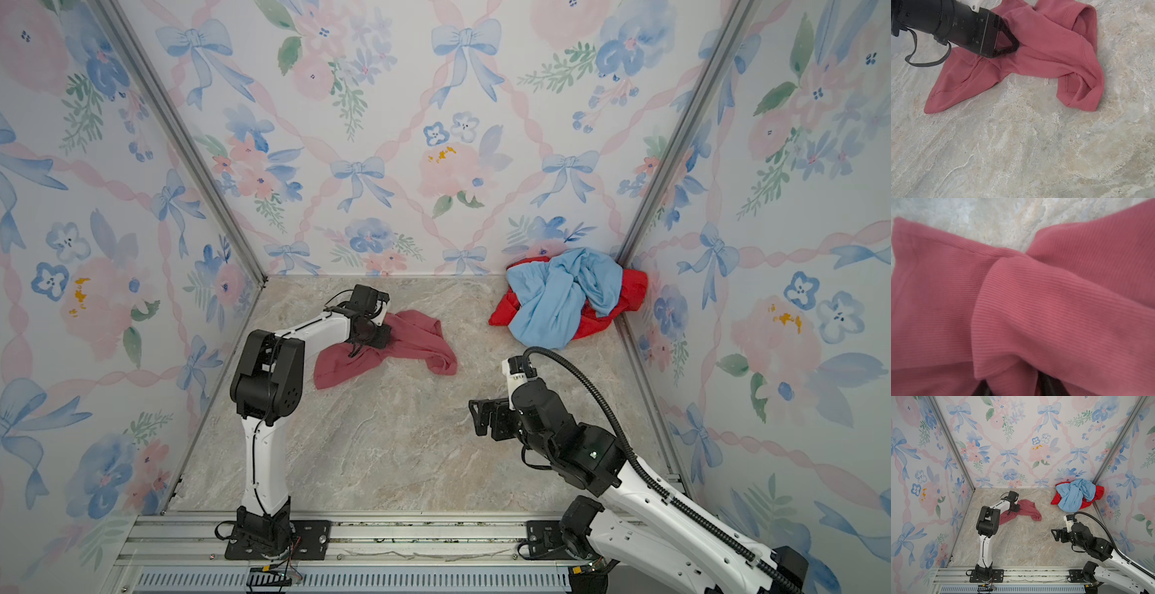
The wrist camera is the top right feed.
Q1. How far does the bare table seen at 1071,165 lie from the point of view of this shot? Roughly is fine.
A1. About 30 cm.

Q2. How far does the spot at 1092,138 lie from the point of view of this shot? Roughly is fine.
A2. About 31 cm.

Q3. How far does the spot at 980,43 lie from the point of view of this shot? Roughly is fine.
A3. About 39 cm.

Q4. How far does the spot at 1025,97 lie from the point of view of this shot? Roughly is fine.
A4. About 41 cm.

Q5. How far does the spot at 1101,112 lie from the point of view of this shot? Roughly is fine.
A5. About 32 cm.

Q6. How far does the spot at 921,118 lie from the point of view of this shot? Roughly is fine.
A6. About 53 cm.

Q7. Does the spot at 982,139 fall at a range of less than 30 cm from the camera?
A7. No.

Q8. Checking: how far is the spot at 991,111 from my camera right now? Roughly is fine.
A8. About 44 cm.

